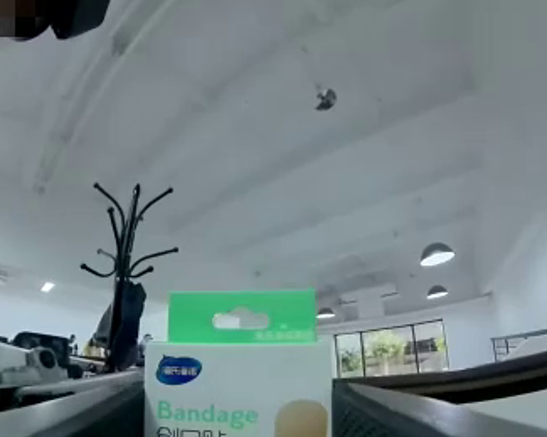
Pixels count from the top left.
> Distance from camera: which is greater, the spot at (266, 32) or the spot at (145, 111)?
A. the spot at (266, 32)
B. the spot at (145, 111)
B.
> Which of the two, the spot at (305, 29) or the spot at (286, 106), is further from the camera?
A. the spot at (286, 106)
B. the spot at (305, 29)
A.
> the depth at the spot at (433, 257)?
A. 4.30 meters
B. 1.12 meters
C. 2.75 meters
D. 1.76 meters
A.
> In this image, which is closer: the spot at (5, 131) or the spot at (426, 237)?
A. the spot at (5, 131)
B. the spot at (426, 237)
A.
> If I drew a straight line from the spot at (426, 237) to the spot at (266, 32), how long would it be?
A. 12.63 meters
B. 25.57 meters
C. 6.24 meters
C.
